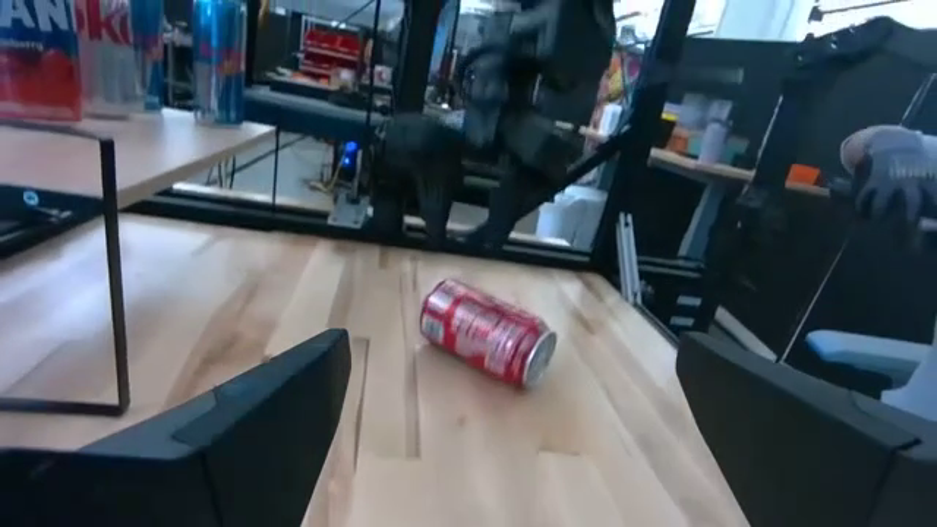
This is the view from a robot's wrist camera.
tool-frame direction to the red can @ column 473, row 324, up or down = down
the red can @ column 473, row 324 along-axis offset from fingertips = 12 in
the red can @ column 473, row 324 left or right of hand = left
